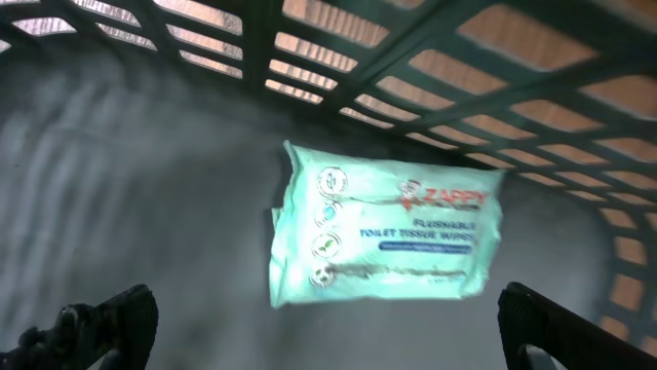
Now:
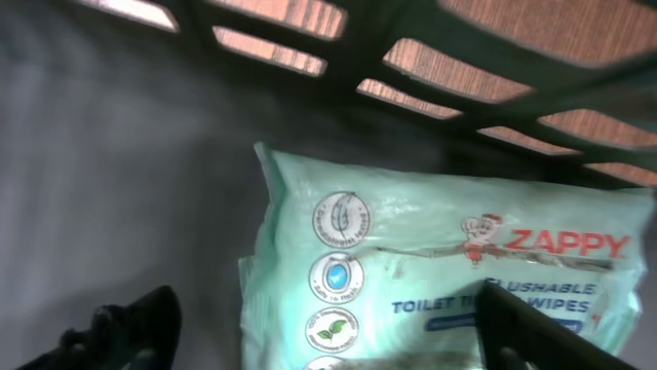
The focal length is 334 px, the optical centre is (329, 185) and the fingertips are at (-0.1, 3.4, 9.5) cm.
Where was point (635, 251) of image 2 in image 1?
[492, 201]
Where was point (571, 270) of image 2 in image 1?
[458, 212]
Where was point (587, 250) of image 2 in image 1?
[466, 199]
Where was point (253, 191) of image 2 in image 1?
[274, 171]
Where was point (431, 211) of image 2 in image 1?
[381, 178]
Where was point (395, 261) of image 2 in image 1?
[361, 206]
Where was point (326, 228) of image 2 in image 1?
[324, 187]
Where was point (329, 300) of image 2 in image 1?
[324, 227]
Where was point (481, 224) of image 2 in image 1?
[408, 186]
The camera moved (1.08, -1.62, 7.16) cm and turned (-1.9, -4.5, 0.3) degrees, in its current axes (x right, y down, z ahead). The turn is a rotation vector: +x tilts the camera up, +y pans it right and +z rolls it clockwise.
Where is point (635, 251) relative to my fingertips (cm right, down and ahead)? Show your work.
Match in image 1: (492, 201)
Lens distortion: small
With the camera's turn undone = (492, 201) rotated by (1.9, 4.5, -0.3) degrees = (526, 189)
Disparity in x = 526 − 635 = -109 px
Pixels from centre = 526 − 329 = 197 px
Depth = (focal length × move right − pixels from centre × move ahead) / disparity = (334 × 1.08 − 197 × 7.16) / (-109) = (360.72 − 1410.52) / (-109) = -1049.8 / (-109) = 9.6 cm
Right of the camera ≈ 9.0 cm
Down from the camera ≈ 1.9 cm
Offset = (right, down, depth) − fingertips = (9.0, 1.9, 9.6) − (-0.1, 3.4, 9.5) = (9.1, -1.5, 0.1) cm
Between the fingers? no
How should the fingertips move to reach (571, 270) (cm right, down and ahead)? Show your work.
Match in image 1: (458, 212)
Lens distortion: small
With the camera's turn undone = (458, 212) rotated by (1.9, 4.5, -0.3) degrees = (489, 201)
Disparity in x = 489 − 571 = -82 px
Pixels from centre = 489 − 329 = 160 px
Depth = (focal length × move right − pixels from centre × move ahead) / disparity = (334 × 1.08 − 160 × 7.16) / (-82) = (360.72 − 1145.6) / (-82) = -784.88 / (-82) = 9.6 cm
Right of the camera = (x − centre x) × depth / focal length = (571 − 329) × 9.6 / 334 = 7.0 cm
Down from the camera = (y − centre y) × depth / focal length = (270 − 185) × 9.6 / 334 = 2.4 cm
Offset = (right, down, depth) − fingertips = (7.0, 2.4, 9.6) − (-0.1, 3.4, 9.5) = (7.1, -1.0, 0.1) cm
Between the fingers? no
